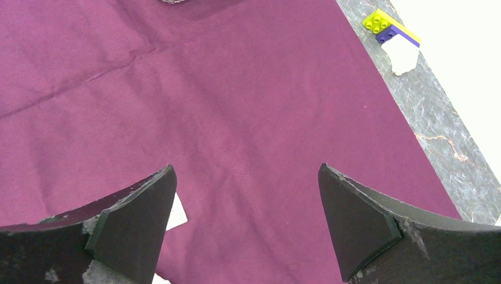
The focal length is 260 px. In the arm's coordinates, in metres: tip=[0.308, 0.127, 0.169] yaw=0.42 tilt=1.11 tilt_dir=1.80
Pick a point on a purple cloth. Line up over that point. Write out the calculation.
Purple cloth: pixel (230, 89)
Where the gripper would land: (200, 180)
Error right in the image ≈ 0.034 m
Error up in the image ≈ 0.114 m
Image right, in the arm's axes = (cos(yaw), sin(yaw)) = (cos(0.42), sin(0.42)) = (0.913, 0.408)
Image up, in the arm's axes = (-sin(yaw), cos(yaw)) = (-0.408, 0.913)
Move = error right * image right + error up * image up = 0.034 * (0.913, 0.408) + 0.114 * (-0.408, 0.913) = (-0.015, 0.118) m
Goal = tip + move = (0.308, 0.127) + (-0.015, 0.118) = (0.293, 0.245) m
Distance to move = sqrt((-0.015)^2 + 0.118^2) = 0.119 m
Already lined up (within 0.02 m)? 0.119 >= 0.02, so no
